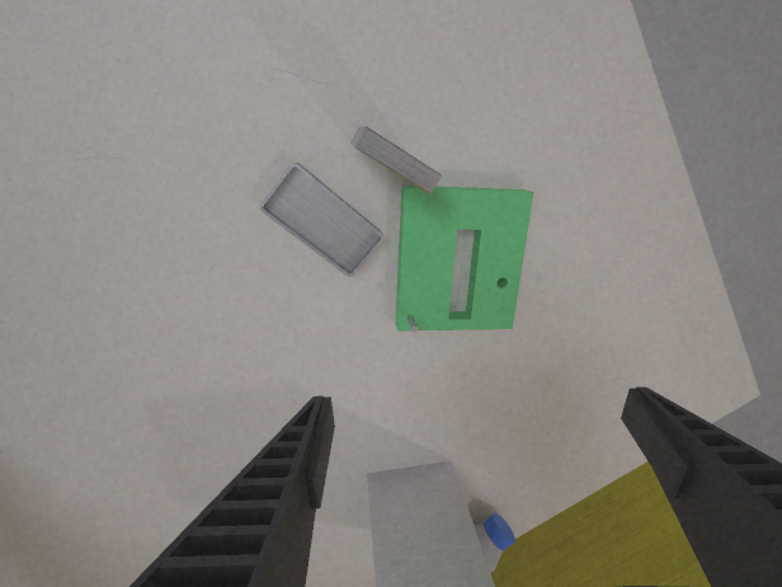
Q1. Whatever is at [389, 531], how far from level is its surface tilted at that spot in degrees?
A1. approx. 90 degrees

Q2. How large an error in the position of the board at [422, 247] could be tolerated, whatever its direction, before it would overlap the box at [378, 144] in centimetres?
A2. approx. 0.5 cm

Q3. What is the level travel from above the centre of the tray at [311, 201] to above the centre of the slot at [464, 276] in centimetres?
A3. approx. 10.9 cm

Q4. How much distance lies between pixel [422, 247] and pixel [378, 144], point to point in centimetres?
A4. approx. 10.5 cm

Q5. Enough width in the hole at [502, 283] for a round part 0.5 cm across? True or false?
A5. true

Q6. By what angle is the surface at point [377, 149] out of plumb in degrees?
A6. approx. 90 degrees

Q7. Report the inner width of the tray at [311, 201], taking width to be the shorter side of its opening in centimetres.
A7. approx. 3.6 cm

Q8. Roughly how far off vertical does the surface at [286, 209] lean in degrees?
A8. approx. 90 degrees

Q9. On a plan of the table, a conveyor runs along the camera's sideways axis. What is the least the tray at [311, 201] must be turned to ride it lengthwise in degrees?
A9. approx. 41 degrees

